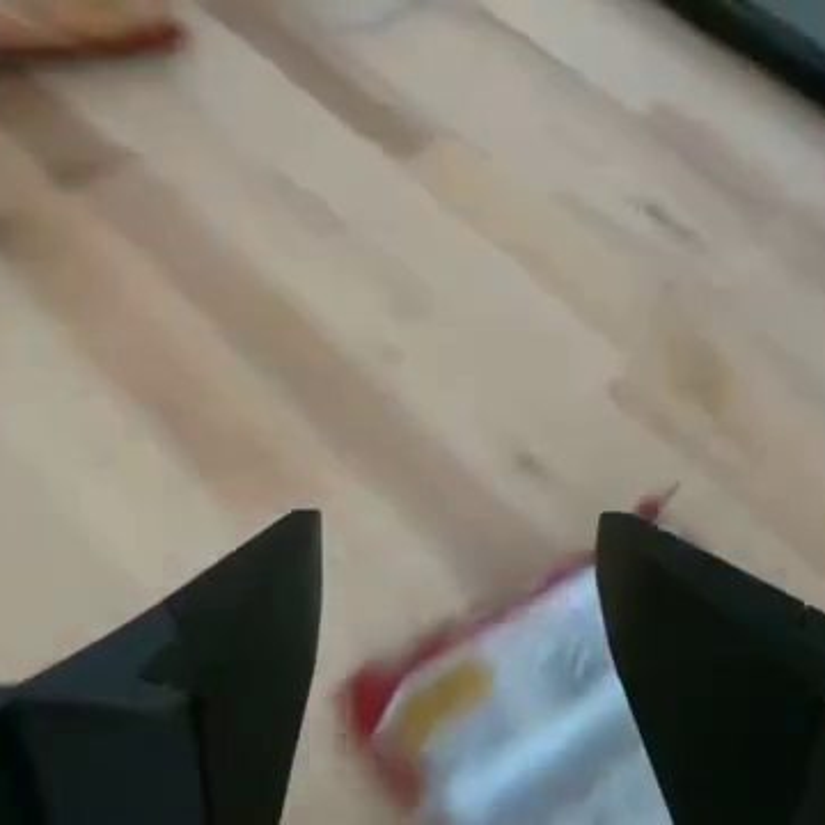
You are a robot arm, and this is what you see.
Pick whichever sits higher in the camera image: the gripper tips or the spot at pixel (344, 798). The gripper tips are higher in the camera image.
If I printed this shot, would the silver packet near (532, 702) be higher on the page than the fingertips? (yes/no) No.
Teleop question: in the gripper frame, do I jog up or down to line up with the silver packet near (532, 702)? It's down in the gripper's frame.
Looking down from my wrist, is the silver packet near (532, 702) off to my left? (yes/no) No
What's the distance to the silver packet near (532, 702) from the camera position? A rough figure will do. Somewhere near 212 mm.
